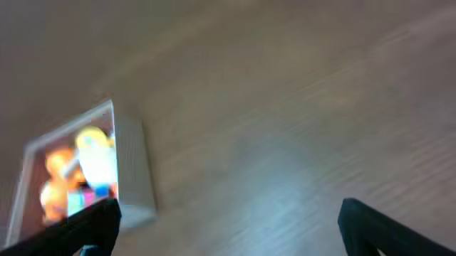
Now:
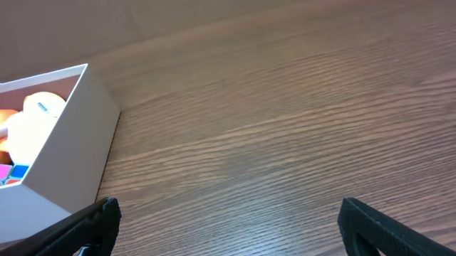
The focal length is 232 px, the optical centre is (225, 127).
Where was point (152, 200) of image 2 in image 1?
[194, 186]
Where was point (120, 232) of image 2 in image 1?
[180, 211]
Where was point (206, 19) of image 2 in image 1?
[184, 15]
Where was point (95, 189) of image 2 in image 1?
[150, 188]
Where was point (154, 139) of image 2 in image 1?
[179, 141]
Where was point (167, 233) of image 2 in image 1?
[210, 204]
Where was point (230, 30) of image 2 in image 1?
[209, 24]
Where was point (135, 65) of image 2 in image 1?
[137, 78]
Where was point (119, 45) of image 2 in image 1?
[115, 60]
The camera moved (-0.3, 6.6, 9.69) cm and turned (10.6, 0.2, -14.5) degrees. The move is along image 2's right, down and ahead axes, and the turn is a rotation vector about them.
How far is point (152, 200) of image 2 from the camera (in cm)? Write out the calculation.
In image 1: (194, 186)
Lens distortion: small
Without the rotation = (194, 186) rotated by (-10.6, -0.2, 14.5) degrees = (171, 223)
Shift in y = 223 - 200 = 23 px
Pixels from centre = 223 - 127 = 96 px
Depth = (focal length · move down - pixels from centre · move ahead) / shift = (232 · 6.6 - 96 · 9.69) / 23 = (1531.2 - 930.24) / 23 = 600.96 / 23 = 26.1 cm
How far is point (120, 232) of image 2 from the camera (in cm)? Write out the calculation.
In image 1: (180, 211)
Lens distortion: small
Without the rotation = (180, 211) rotated by (-10.6, -0.2, 14.5) degrees = (148, 247)
Shift in x = 148 - 120 = 28 px
Pixels from centre = 148 - 225 = -77 px
Depth = (focal length · move right - pixels from centre · move ahead) / shift = (232 · (-0.3) - (-77) · 9.69) / 28 = (-69.6 - (-746.13)) / 28 = 676.53 / 28 = 24.2 cm
